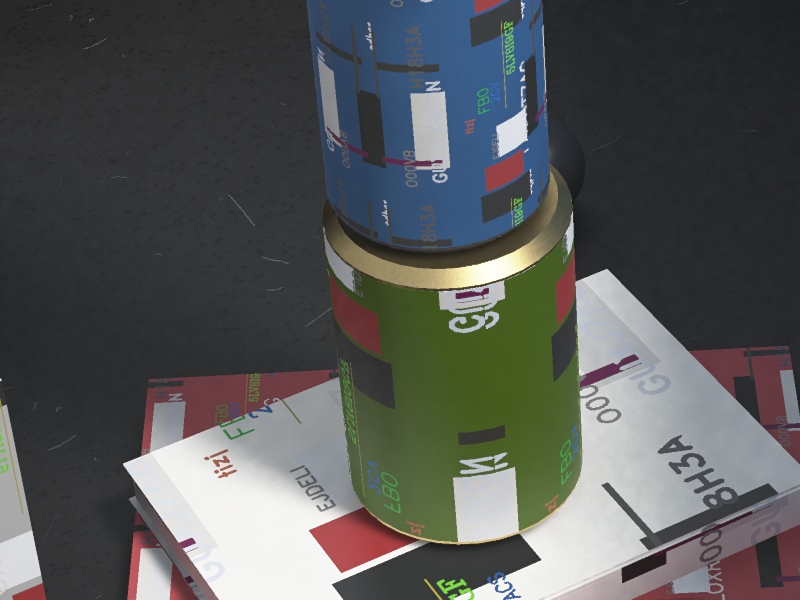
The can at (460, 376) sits 0.882 meters from the camera.
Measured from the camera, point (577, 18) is 1.194 meters away.
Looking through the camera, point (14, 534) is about 0.769 meters away.
